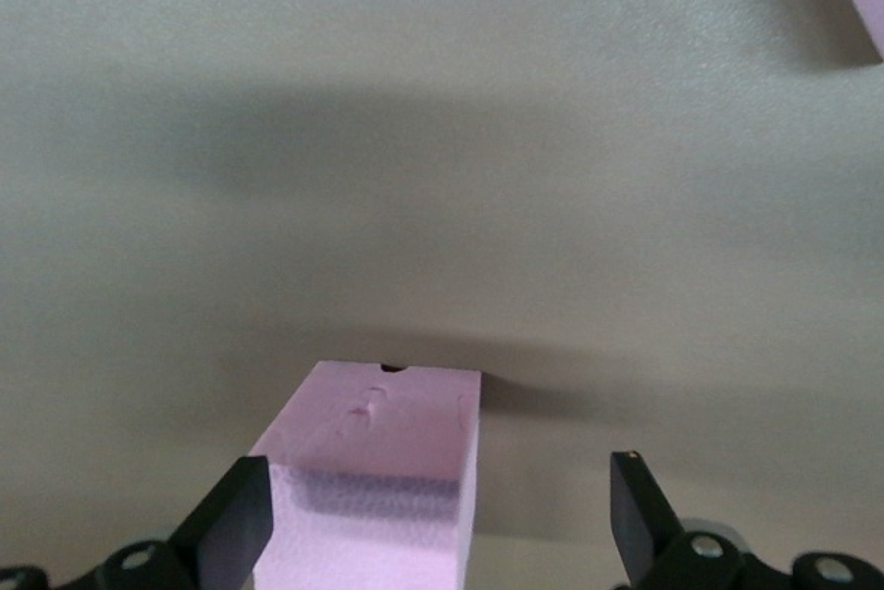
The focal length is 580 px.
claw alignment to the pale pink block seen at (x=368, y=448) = left 21 mm and up 3 mm
